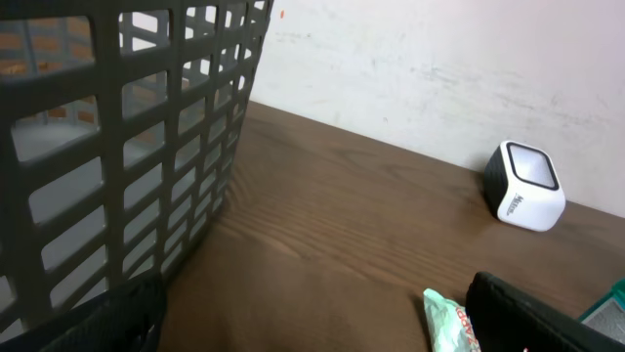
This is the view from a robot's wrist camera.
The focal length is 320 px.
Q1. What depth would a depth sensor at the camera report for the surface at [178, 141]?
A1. I'd estimate 17.7 cm.

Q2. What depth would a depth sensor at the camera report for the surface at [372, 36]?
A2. I'd estimate 52.9 cm.

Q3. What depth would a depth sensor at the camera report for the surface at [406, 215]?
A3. I'd estimate 42.7 cm.

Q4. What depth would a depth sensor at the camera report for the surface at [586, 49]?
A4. I'd estimate 47.6 cm.

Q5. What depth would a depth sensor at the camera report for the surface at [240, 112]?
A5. I'd estimate 26.3 cm.

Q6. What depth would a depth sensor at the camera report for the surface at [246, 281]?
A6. I'd estimate 28.5 cm.

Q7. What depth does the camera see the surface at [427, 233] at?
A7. Approximately 40.4 cm.

